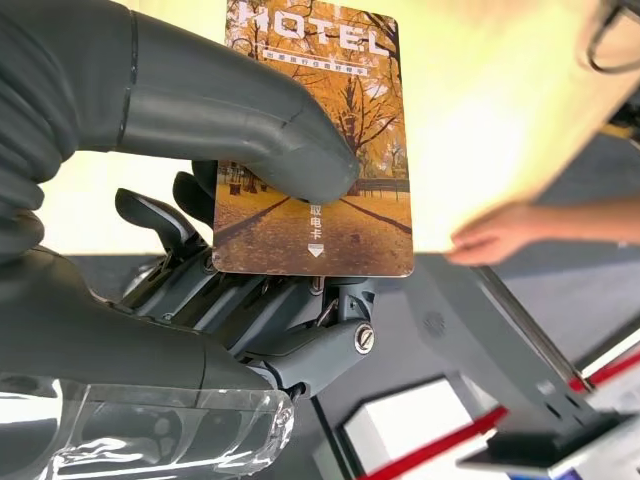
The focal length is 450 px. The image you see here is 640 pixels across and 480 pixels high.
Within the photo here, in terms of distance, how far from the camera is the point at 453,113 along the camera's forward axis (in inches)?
16.57

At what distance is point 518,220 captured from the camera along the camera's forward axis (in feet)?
2.022

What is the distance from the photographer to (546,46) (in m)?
0.393

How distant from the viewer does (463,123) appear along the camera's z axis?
440 millimetres

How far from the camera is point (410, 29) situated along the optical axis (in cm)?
32.7

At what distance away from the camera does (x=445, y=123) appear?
430mm

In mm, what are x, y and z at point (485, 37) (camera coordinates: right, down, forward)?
(137, -168, 359)

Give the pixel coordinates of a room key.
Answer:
(367, 110)

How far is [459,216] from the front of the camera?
1.988ft

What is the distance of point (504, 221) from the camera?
621 millimetres

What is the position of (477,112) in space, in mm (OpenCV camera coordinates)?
(157, -127, 435)
